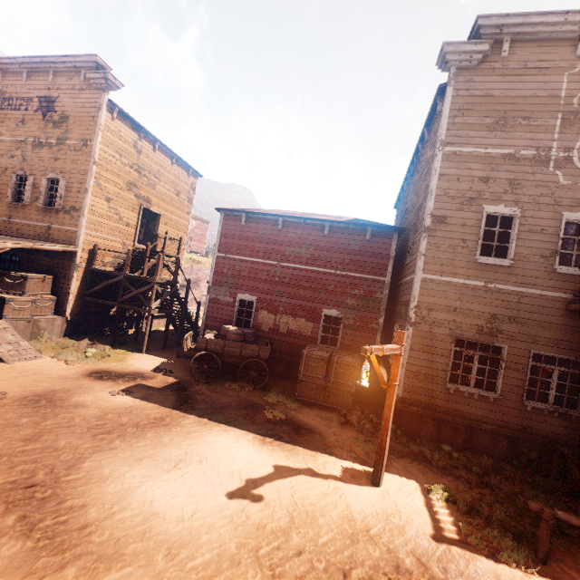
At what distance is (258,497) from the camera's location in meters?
5.34

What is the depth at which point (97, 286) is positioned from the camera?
13.4 metres

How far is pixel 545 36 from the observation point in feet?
27.8

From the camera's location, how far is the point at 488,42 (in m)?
8.54

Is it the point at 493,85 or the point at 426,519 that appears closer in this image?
the point at 426,519

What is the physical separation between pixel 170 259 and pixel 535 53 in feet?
64.0

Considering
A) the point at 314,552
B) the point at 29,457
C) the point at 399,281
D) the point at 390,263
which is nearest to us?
the point at 314,552

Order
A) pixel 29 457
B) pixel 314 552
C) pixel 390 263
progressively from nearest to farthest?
pixel 314 552, pixel 29 457, pixel 390 263

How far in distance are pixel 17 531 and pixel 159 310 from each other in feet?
32.6

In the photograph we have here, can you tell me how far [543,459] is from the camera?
804cm

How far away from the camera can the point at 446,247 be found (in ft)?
29.1

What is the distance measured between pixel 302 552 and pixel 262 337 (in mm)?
9042

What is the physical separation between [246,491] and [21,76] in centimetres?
2125

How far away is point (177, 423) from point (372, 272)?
8917 mm

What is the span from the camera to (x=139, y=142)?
50.9 ft

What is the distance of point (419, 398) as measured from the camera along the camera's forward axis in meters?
8.84

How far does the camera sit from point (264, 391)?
10898mm

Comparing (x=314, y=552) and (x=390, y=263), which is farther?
(x=390, y=263)

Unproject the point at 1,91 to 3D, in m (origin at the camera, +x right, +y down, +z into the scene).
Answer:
(-14.70, -10.08, 14.77)

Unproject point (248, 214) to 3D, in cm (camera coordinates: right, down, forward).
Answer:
(-192, -352, 1350)

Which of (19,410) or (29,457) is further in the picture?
(19,410)

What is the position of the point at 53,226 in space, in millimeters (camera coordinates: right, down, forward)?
(-11096, -2991, 13578)

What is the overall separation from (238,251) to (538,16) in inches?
490
